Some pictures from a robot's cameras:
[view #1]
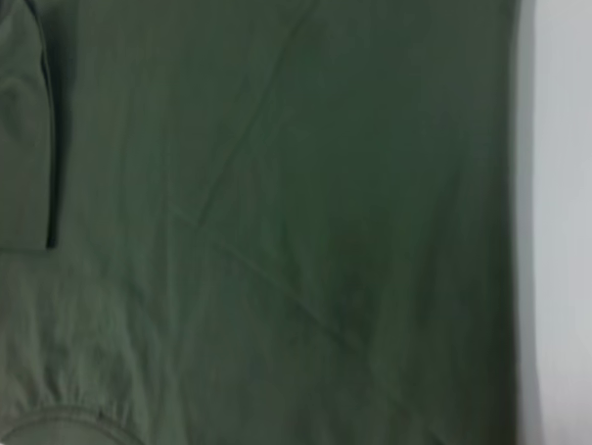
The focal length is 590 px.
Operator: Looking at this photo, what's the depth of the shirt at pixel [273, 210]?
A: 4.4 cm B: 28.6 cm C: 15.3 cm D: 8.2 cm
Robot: B
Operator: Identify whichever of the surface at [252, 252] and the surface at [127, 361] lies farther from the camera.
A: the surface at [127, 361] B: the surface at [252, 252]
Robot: A
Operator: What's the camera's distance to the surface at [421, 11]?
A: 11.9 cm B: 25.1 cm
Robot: B
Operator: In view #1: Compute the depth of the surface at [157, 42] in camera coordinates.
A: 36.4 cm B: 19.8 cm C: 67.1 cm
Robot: A
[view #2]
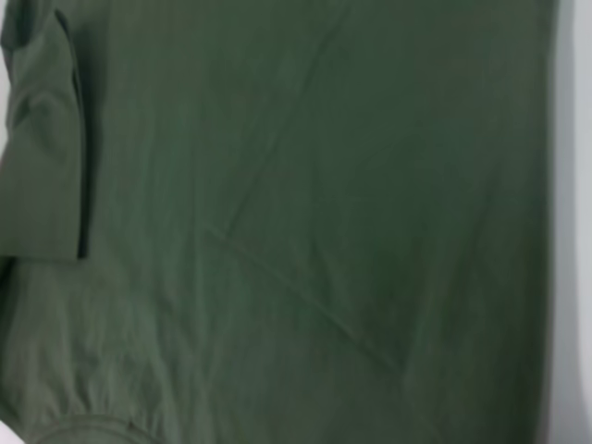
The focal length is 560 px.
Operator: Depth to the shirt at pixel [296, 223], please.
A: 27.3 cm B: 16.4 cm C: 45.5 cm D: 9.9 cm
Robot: A
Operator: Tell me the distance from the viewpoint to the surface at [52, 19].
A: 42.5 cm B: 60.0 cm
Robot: A
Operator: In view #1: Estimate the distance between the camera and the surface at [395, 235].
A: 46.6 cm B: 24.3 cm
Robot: B
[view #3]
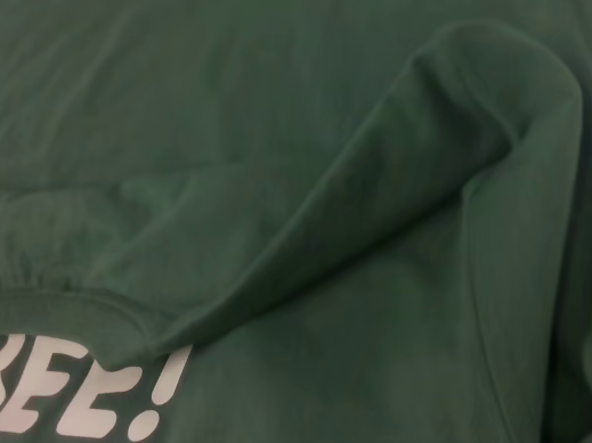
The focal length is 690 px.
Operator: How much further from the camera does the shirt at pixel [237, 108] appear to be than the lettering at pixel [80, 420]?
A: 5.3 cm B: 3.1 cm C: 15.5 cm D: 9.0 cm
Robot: A
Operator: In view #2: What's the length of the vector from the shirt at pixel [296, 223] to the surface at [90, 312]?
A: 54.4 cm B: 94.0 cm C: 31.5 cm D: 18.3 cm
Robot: D
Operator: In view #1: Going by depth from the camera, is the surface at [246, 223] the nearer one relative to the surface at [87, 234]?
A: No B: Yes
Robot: B
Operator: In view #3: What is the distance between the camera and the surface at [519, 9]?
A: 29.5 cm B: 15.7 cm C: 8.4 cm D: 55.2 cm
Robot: A
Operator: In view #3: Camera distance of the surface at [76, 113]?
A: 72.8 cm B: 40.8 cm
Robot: B
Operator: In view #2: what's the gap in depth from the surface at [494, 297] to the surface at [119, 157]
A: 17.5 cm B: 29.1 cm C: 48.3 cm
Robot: A
